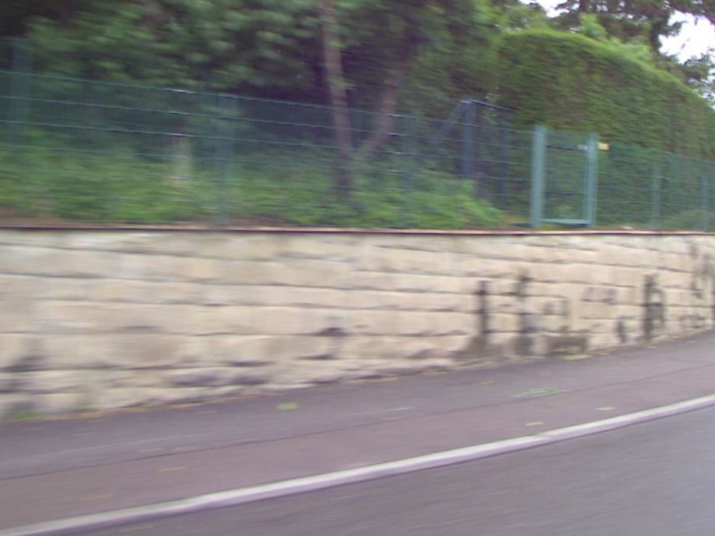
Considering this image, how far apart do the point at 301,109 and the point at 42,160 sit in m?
4.58

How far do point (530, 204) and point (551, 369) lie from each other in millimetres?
2237

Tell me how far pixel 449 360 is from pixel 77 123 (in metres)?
5.17

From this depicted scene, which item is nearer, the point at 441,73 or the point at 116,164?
the point at 116,164

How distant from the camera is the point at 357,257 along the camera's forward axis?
8.36 metres

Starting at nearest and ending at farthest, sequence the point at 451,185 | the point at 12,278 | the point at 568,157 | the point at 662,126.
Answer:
the point at 12,278 < the point at 451,185 < the point at 568,157 < the point at 662,126

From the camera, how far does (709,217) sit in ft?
49.4

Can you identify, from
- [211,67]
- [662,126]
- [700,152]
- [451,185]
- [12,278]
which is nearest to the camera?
[12,278]

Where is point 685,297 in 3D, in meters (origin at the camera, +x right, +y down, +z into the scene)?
(5.66, 0.49, 13.19)

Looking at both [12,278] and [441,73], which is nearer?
[12,278]

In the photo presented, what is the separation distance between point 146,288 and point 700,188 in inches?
417

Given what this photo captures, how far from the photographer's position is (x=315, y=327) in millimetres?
7981

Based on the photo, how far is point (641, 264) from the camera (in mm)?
11917

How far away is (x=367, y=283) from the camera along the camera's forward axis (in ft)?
27.7

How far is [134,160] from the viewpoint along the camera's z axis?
8295 mm

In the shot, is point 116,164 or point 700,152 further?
point 700,152

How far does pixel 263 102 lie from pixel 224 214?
3397 mm

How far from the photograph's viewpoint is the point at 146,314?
23.0 ft

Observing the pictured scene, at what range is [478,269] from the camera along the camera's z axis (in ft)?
31.1

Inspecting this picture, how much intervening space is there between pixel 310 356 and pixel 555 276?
4.14 m

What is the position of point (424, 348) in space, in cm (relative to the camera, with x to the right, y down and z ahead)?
(78, 90, 891)

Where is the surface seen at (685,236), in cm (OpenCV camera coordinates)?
(572, -53, 1329)

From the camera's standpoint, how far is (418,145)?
12.0 m
